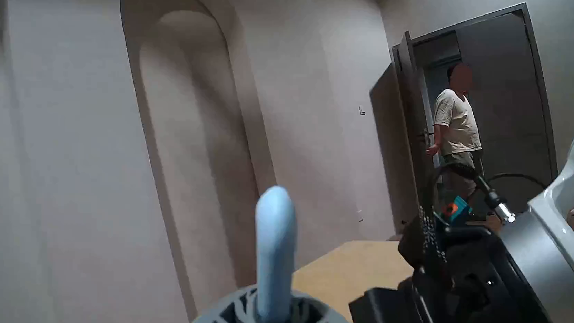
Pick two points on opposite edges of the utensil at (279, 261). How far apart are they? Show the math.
True span ≈ 1.0 cm
Endpoints: (256, 261), (294, 261)
Span in the image = 294 − 256 = 38 px
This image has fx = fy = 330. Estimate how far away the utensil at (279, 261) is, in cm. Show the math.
Depth = focal length × true span ÷ span in the image = 330 × 1.0 ÷ 38 = 8.7 cm
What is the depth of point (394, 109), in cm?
400.8
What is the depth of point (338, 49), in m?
3.25
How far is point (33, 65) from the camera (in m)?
1.19
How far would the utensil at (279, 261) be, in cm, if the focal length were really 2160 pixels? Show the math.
Depth = focal length × true span ÷ span in the image = 2160 × 1.0 ÷ 38 = 56.8 cm
